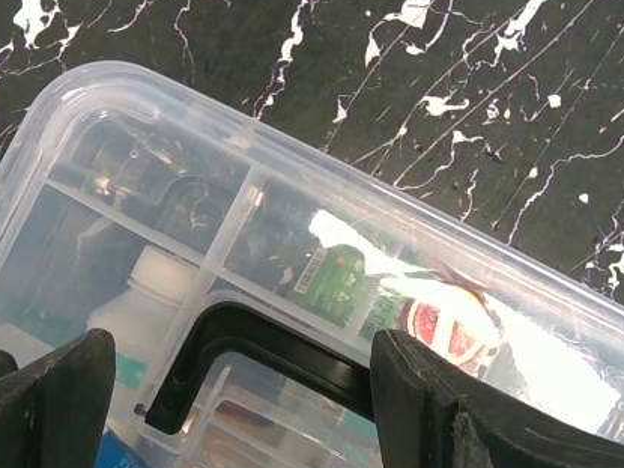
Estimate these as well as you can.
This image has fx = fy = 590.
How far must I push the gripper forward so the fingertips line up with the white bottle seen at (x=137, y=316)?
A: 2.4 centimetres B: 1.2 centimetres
B
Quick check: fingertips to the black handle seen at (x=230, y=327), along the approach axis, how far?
0.6 centimetres.
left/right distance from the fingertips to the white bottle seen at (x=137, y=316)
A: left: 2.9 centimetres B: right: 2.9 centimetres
A
